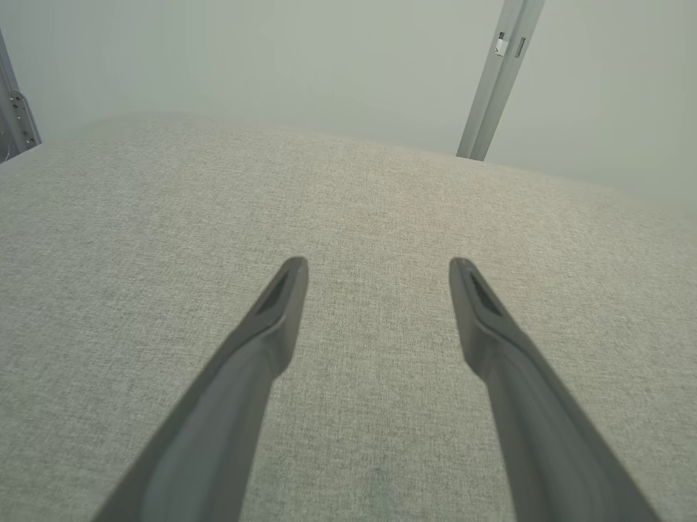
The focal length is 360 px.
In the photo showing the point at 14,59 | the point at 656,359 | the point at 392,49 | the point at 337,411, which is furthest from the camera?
the point at 14,59

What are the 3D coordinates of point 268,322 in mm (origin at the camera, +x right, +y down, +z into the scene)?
(-18, 14, 81)

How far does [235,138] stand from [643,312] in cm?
41.7

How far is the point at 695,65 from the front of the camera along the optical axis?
1.948ft

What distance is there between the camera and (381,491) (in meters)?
0.16

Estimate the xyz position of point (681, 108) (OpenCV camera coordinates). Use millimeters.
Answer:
(678, -311, 645)

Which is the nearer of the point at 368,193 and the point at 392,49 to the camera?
the point at 368,193

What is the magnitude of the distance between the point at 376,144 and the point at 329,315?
295 millimetres

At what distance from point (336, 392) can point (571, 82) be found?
2.522 ft

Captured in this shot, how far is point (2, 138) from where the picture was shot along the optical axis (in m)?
0.81

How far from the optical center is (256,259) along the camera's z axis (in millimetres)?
243

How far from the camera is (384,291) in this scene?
234mm

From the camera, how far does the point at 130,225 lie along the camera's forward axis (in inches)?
10.12

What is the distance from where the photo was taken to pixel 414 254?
265mm

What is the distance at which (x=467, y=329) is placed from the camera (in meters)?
0.08

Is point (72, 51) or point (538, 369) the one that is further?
point (72, 51)

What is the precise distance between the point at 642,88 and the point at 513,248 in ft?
2.15

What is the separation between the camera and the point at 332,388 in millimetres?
184

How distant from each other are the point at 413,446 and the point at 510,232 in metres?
0.21

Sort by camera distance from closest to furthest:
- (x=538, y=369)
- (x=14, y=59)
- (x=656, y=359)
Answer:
(x=538, y=369)
(x=656, y=359)
(x=14, y=59)

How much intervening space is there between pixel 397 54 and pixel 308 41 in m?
0.17

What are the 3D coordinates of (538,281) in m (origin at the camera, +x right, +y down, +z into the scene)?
(0.143, 0.015, 0.258)

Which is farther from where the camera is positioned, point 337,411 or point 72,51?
point 72,51
